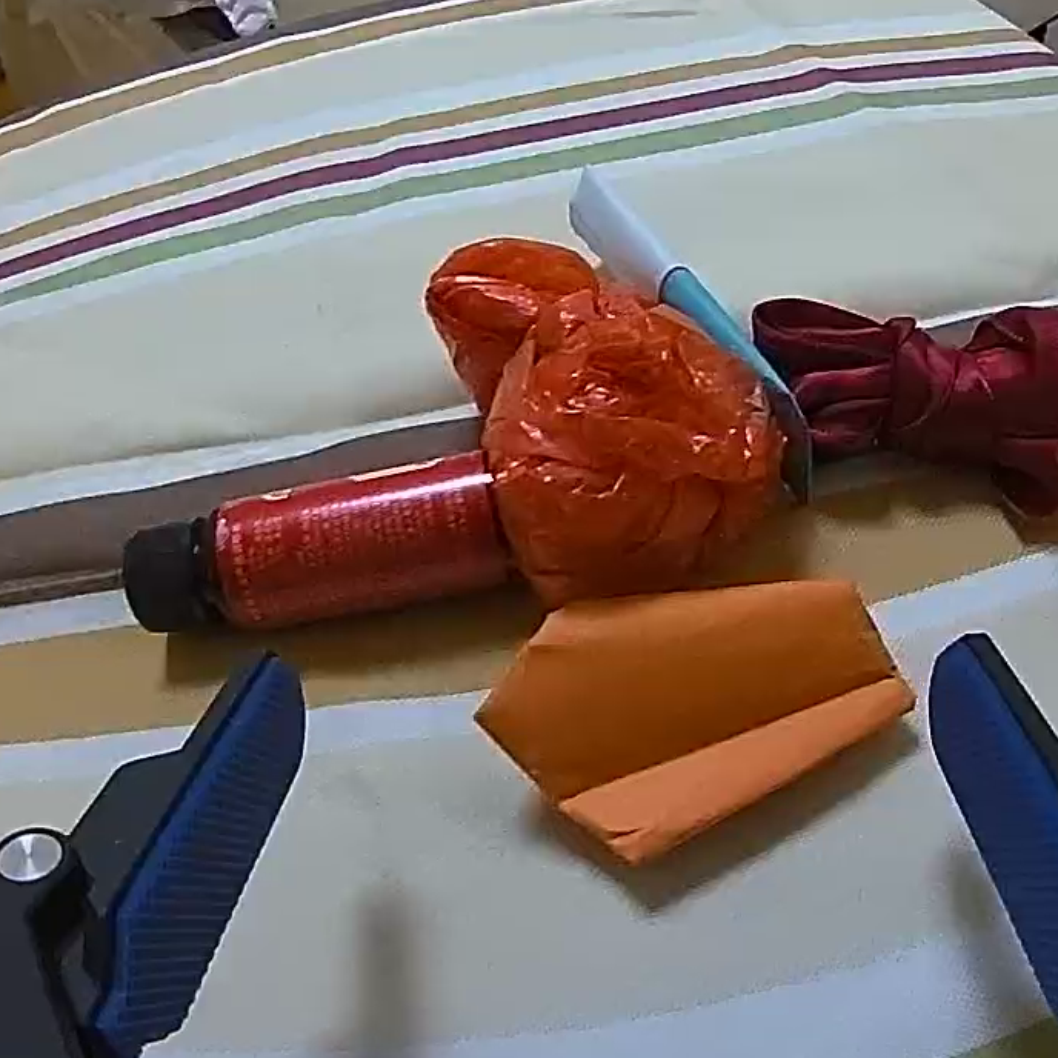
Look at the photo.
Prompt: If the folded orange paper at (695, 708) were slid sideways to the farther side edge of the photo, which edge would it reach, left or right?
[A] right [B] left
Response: B

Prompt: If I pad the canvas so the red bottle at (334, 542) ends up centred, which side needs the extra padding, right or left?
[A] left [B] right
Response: A

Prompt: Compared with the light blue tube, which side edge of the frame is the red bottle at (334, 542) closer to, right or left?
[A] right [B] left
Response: B

